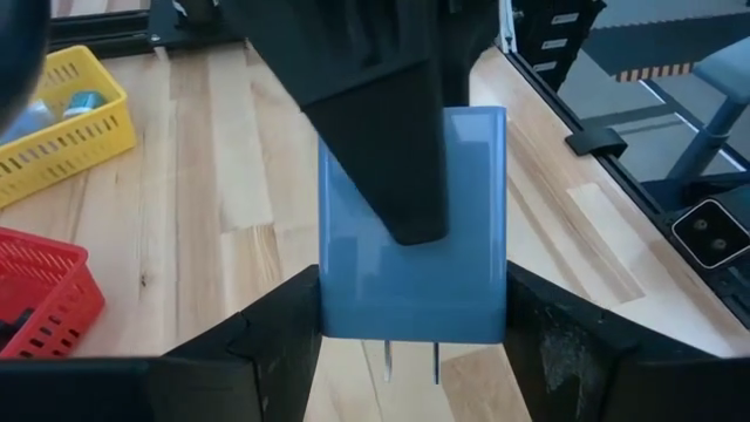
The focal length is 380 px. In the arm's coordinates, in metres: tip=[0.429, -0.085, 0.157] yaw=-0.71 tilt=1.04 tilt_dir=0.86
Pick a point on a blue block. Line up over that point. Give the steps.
Blue block: pixel (410, 293)
Where the gripper would land: (412, 280)
Offset right in the picture ≈ -0.002 m
Offset up in the picture ≈ -0.013 m
Picture right, in the arm's axes = (cos(yaw), sin(yaw)) = (cos(-0.71), sin(-0.71)) = (0.758, -0.652)
Picture up, in the arm's axes = (-sin(yaw), cos(yaw)) = (0.652, 0.758)
Move = offset right × picture right + offset up × picture up = -0.002 × (0.758, -0.652) + (-0.013) × (0.652, 0.758) = (-0.010, -0.009) m
Goal = tip + move = (0.429, -0.085) + (-0.010, -0.009) = (0.419, -0.094) m
Distance to move = √((-0.010)² + (-0.009)²) = 0.013 m
Lined up to begin with (within 0.02 m)? 0.013 < 0.02, so yes
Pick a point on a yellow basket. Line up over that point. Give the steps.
Yellow basket: pixel (59, 151)
Where the gripper would land: (412, 280)
Offset right in the picture ≈ -0.279 m
Offset up in the picture ≈ 0.187 m
Picture right, in the arm's axes = (cos(yaw), sin(yaw)) = (cos(-0.71), sin(-0.71)) = (0.758, -0.652)
Picture up, in the arm's axes = (-sin(yaw), cos(yaw)) = (0.652, 0.758)
Move = offset right × picture right + offset up × picture up = -0.279 × (0.758, -0.652) + 0.187 × (0.652, 0.758) = (-0.090, 0.324) m
Goal = tip + move = (0.429, -0.085) + (-0.090, 0.324) = (0.339, 0.239) m
Distance to move = √((-0.090)² + 0.324²) = 0.336 m
Lined up to begin with (within 0.02 m)? 0.336 ≥ 0.02, so no
